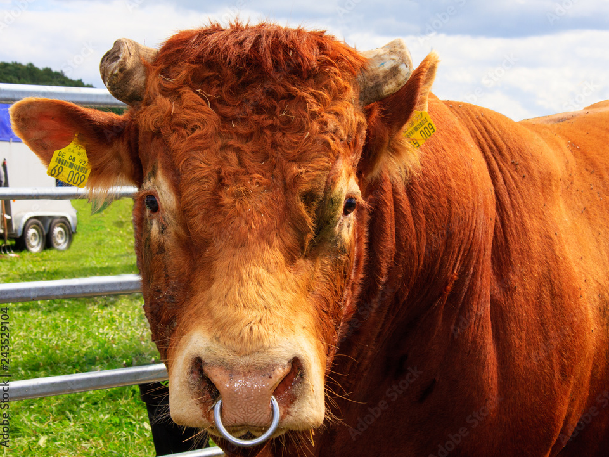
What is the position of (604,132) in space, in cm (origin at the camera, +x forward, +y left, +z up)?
(366, -212, 68)

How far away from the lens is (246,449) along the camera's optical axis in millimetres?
2148

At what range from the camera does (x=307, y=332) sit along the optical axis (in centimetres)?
179

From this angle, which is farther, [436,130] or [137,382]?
[137,382]

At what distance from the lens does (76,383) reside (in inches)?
131

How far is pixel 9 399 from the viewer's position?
316 cm

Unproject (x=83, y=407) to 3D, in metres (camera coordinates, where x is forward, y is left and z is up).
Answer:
(4.61, 1.95, -1.59)

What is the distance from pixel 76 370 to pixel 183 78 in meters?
4.39

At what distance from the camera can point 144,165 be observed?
7.29ft

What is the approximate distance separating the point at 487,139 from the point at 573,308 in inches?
41.3

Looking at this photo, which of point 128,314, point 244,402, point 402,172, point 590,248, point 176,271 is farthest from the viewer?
point 128,314

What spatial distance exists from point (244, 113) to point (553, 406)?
7.04 ft

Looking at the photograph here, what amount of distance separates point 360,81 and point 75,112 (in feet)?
4.34

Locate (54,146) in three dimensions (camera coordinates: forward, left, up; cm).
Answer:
(259, 124, 41)

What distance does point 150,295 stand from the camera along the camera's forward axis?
2250mm

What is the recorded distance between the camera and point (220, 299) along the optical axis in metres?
1.70

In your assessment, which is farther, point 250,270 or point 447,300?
point 447,300

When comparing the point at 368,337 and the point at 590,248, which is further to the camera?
the point at 590,248

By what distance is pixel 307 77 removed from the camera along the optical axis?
206 centimetres

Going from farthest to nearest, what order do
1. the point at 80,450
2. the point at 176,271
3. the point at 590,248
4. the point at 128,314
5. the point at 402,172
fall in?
1. the point at 128,314
2. the point at 80,450
3. the point at 590,248
4. the point at 402,172
5. the point at 176,271

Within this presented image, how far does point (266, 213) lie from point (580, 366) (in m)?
2.03

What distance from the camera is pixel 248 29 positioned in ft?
7.10

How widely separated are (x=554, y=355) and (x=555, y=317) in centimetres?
20
